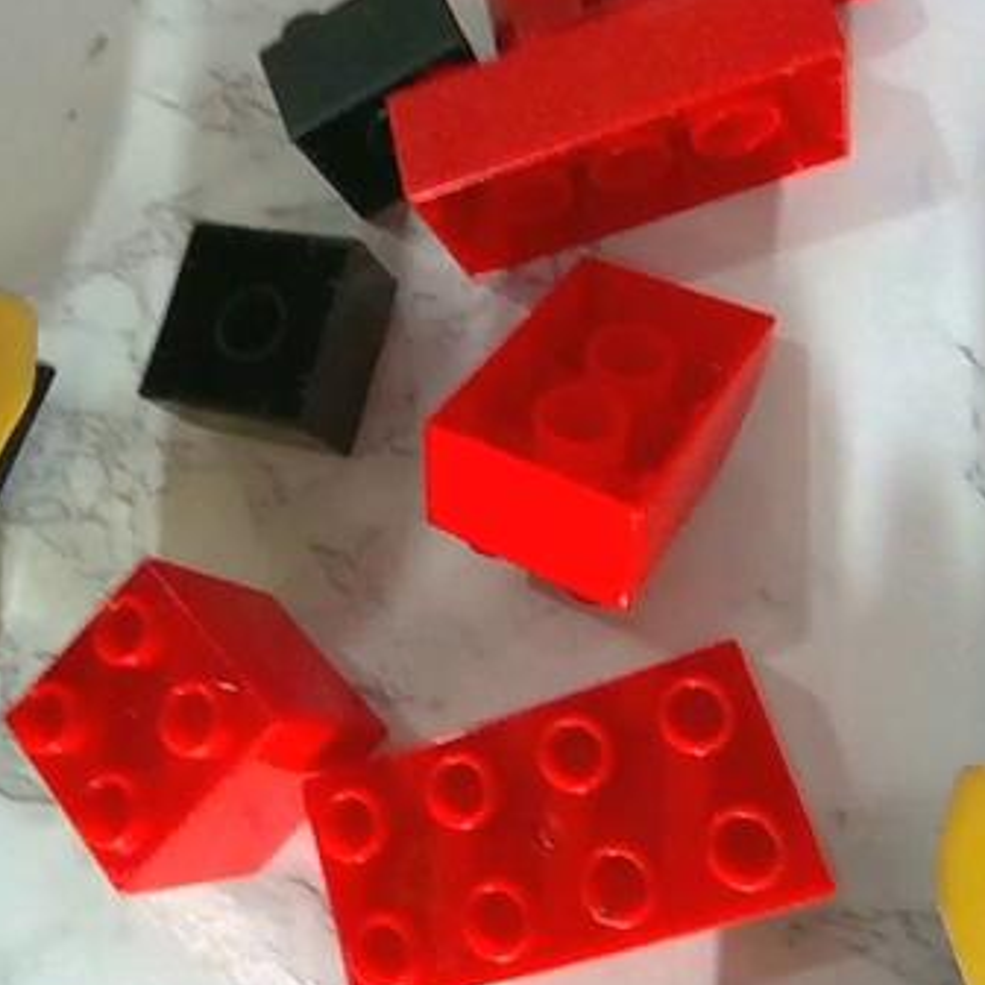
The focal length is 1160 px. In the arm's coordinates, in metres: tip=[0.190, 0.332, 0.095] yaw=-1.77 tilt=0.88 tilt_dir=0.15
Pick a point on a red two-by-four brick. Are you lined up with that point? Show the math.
Red two-by-four brick: pixel (573, 831)
Spot straight below the gripper: (559, 825)
Error right in the picture: about 0.001 m
Error up in the picture: about -0.001 m
Picture right, in the arm's axes = (cos(yaw), sin(yaw)) = (cos(-1.77), sin(-1.77)) = (-0.198, -0.980)
Picture up, in the arm's axes = (-sin(yaw), cos(yaw)) = (0.980, -0.198)
Move = error right * picture right + error up * picture up = 0.001 * (-0.198, -0.980) + (-0.001) * (0.980, -0.198) = (-0.001, -0.001) m
New position = tip + move = (0.190, 0.332) + (-0.001, -0.001) = (0.189, 0.331) m
Distance to move = sqrt((-0.001)^2 + (-0.001)^2) = 0.001 m
Lined up (within 0.02 m)? 0.001 < 0.02, so yes
